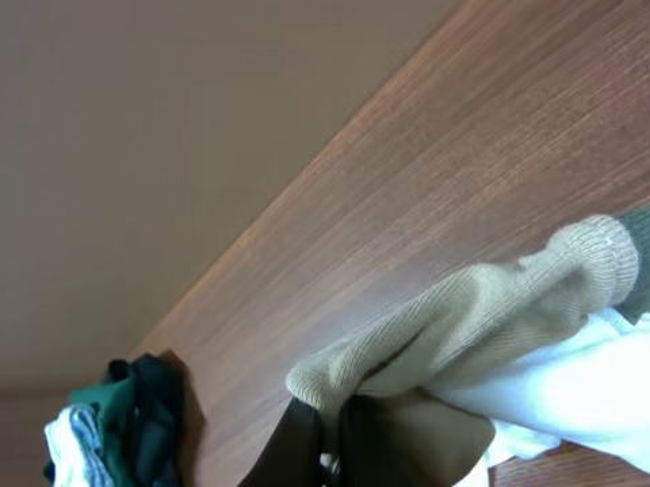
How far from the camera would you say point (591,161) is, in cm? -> Around 28.3 cm
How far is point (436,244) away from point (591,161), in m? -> Around 0.128 m
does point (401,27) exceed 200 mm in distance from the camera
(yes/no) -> Yes
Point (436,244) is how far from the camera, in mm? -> Around 364 mm
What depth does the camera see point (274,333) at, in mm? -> Around 512 mm
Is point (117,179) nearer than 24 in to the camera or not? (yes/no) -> Yes
